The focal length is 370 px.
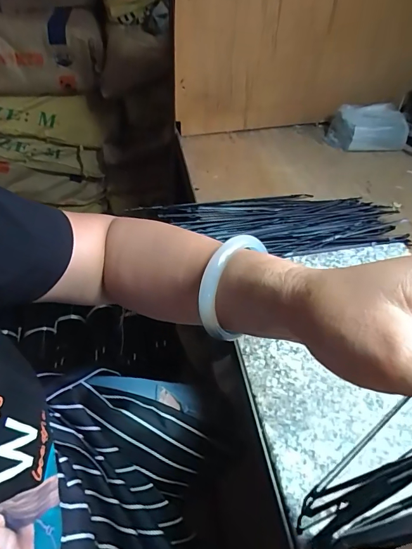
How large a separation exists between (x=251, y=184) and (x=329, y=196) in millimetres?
126

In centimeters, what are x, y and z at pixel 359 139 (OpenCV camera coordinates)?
(28.1, -25.1, 69.0)

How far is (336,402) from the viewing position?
15.57 inches

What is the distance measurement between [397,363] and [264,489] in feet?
2.304

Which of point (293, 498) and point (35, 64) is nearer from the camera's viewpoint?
point (293, 498)

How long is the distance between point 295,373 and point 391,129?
0.527 m

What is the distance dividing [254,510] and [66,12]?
1217mm

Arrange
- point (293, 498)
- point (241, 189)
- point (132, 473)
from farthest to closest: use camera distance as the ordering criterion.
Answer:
point (241, 189) → point (132, 473) → point (293, 498)

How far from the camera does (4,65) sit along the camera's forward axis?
36.41 inches

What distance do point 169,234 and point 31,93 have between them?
100.5cm

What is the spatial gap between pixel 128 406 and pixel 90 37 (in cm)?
92.2

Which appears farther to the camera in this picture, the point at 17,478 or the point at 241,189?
the point at 241,189

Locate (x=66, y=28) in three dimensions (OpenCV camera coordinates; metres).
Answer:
(-0.367, -0.648, 0.883)

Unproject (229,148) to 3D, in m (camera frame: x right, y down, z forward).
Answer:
(0.045, -0.244, 0.700)

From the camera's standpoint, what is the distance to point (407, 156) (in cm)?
70.5

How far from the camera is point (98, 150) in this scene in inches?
46.41

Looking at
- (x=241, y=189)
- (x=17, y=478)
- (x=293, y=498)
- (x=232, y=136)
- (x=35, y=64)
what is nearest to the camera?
(x=17, y=478)

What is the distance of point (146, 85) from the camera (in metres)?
0.999

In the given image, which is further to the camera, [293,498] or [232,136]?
[232,136]

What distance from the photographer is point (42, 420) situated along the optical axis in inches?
11.21

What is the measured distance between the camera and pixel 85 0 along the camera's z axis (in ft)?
3.242

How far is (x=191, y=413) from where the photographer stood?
1.818 feet

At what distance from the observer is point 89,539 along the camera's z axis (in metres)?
0.400
